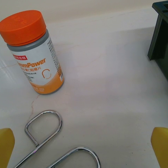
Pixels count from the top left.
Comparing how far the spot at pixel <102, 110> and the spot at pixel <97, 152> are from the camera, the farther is the spot at pixel <102, 110>.
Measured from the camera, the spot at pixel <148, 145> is 0.149 meters away.
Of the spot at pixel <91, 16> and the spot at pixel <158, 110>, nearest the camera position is the spot at pixel <158, 110>.
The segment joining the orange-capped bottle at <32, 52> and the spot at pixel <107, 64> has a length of 0.135 meters.
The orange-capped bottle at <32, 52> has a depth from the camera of 0.154 meters.
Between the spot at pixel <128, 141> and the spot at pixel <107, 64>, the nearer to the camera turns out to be the spot at pixel <128, 141>.
